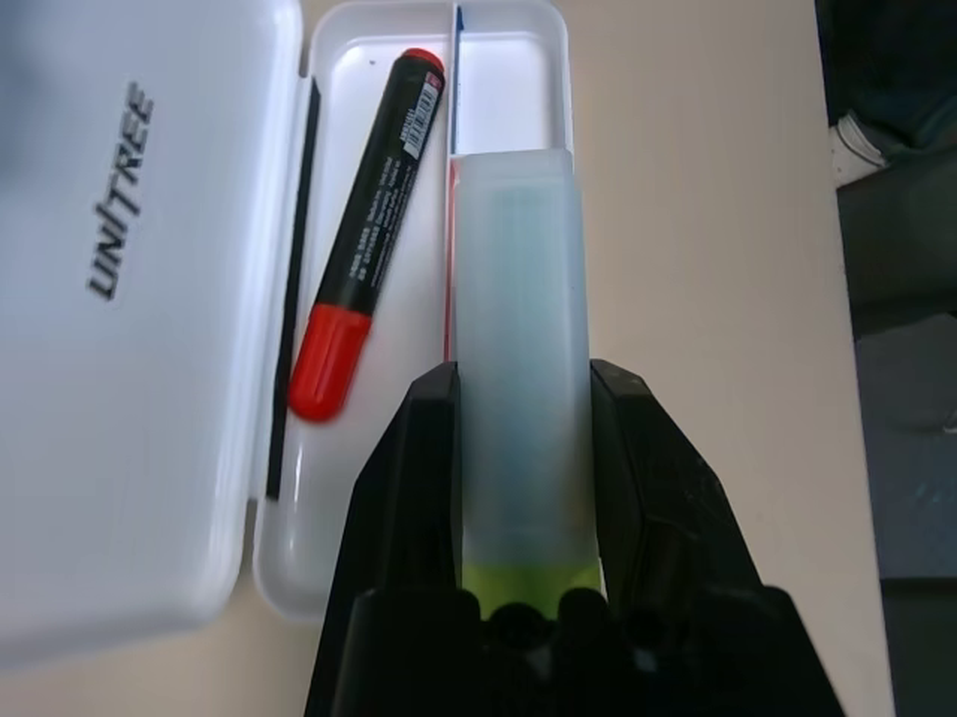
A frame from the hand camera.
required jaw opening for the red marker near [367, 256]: 1.7 centimetres
